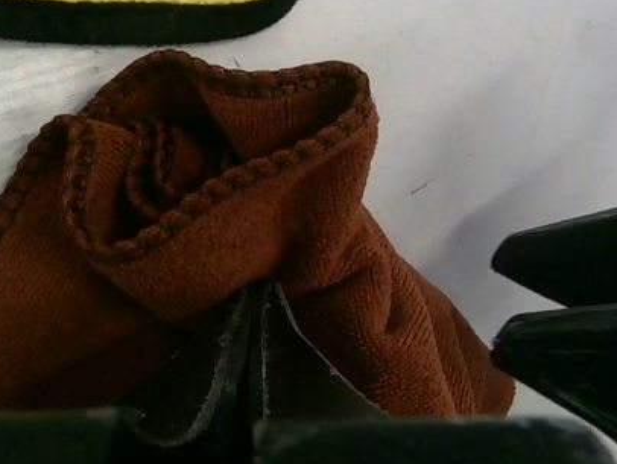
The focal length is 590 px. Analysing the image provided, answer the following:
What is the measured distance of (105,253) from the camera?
117 millimetres

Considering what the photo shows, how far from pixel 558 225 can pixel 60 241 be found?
0.466 ft

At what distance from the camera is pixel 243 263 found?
0.416 feet

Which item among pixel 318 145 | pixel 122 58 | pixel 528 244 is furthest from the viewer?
pixel 528 244

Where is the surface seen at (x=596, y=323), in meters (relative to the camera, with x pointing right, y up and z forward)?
(0.065, -0.021, 0.137)

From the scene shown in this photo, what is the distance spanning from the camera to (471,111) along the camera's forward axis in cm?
22.8

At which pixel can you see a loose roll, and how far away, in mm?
[205, 166], 136 mm

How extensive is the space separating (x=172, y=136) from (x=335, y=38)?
7.5cm

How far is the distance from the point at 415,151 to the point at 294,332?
11.6 cm

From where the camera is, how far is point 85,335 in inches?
5.22

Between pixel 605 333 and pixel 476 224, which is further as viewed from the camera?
pixel 476 224

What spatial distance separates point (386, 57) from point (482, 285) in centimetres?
9.7

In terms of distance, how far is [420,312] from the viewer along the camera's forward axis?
0.496ft

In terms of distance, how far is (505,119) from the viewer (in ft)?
0.795

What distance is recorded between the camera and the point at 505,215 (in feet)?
0.799

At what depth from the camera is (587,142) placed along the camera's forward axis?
0.287 meters

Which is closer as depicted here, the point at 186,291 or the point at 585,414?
the point at 186,291

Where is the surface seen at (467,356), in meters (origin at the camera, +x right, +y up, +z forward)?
(0.045, -0.035, 0.172)
